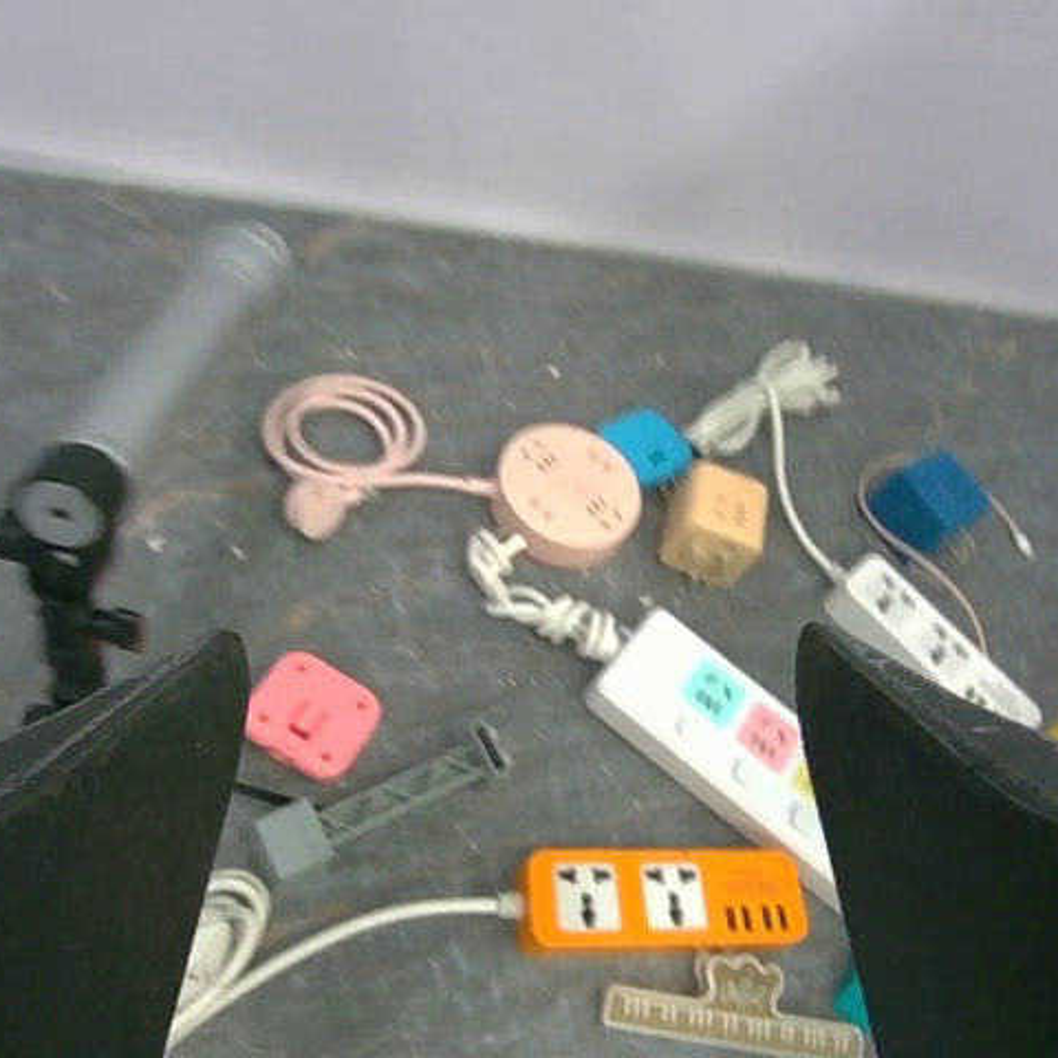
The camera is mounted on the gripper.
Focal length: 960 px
**In which direction, left or right, would the tan cube at x=717, y=521 need to slide to be horizontally centred in this wrist-camera image?**
left

**Would the socket be narrow enough for fingers opened to 200 millimeters?**
Yes

**camera frame: the location of the blue plug at x=644, y=446 relative to the tan cube at x=717, y=521, as left/right, up/down, forward/back distances? I need it in mm. Positive means right and down and forward.**
[-39, -56, 72]

**Is the tan cube at x=717, y=521 too wide for gripper fingers that max out at 40 millimeters?**
Yes

